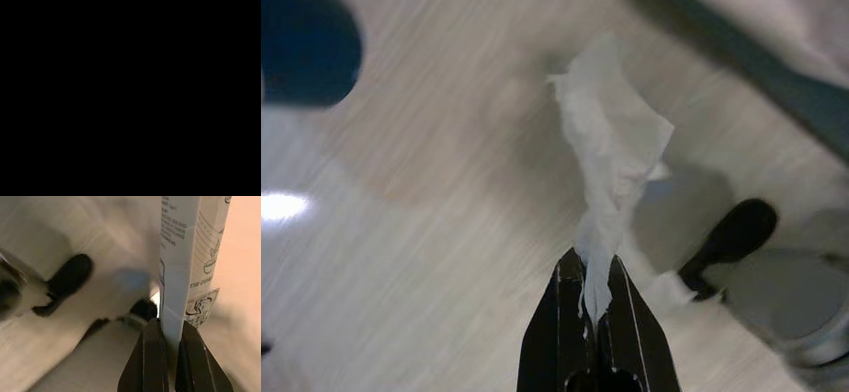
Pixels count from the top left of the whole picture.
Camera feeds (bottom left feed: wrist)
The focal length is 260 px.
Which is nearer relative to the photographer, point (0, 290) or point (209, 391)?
point (209, 391)

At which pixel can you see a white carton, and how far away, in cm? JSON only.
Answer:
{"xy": [192, 233], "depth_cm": 6.9}

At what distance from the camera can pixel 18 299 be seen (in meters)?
0.388

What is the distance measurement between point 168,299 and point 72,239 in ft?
2.151

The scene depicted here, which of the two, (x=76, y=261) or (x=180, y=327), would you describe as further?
(x=76, y=261)

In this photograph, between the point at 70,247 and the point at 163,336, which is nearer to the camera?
the point at 163,336

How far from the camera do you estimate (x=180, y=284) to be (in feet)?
0.249

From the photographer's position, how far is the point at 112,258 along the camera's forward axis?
70.4 cm

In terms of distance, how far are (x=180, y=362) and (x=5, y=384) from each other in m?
0.734

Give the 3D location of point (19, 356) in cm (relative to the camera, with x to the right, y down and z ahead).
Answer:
(-29.4, 16.7, 69.4)

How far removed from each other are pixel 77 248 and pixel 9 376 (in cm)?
38.5

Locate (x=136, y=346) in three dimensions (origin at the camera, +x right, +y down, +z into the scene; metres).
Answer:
(0.002, 0.017, 0.086)

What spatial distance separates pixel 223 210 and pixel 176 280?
28mm

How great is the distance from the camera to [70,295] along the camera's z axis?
712 millimetres

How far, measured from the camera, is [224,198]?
0.255ft

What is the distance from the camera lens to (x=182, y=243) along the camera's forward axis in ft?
0.235

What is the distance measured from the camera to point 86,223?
2.268ft

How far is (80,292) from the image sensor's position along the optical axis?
713 millimetres
